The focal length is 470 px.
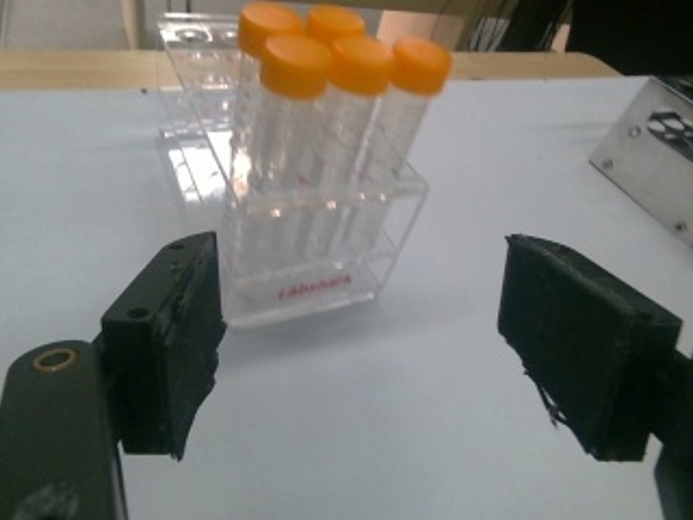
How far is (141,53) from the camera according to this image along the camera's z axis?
0.396m

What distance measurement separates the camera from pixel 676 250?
340mm

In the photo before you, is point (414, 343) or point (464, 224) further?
point (464, 224)

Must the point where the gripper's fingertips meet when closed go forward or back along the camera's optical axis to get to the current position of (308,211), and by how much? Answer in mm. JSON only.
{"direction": "forward", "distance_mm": 59}

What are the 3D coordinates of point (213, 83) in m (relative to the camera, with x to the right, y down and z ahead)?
(-0.064, -0.085, 0.222)

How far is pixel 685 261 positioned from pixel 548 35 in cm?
137.4

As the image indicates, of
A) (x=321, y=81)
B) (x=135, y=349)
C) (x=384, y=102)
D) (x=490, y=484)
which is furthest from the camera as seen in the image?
(x=490, y=484)

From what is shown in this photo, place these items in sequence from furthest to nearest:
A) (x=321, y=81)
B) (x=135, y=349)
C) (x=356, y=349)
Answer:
(x=356, y=349) → (x=321, y=81) → (x=135, y=349)

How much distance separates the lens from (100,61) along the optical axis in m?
0.373

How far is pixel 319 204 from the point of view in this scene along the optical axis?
0.172m

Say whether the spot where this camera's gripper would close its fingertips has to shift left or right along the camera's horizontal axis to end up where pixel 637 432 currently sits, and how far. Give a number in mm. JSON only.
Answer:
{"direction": "right", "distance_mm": 45}

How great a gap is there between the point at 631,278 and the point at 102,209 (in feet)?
1.032

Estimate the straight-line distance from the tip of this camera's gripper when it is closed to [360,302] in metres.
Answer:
0.127

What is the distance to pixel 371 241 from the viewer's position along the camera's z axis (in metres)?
0.210

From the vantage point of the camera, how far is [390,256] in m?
0.220

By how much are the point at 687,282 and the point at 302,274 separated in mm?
265

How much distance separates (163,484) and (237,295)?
74mm

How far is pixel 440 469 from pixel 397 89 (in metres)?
0.145

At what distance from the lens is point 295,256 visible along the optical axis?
198mm

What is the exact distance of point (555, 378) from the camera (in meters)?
0.090

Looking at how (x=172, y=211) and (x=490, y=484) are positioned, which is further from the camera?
(x=172, y=211)

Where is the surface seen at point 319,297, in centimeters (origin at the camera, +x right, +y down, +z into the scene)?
(-1.3, 1.8, 21.9)

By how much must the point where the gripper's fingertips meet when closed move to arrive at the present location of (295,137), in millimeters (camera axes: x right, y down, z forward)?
(-21, -47, 60)

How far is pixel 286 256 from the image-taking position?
0.196 m

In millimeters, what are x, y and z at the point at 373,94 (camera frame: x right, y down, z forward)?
(8, -52, 149)

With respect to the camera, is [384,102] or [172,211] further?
[172,211]

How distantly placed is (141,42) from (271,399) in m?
1.536
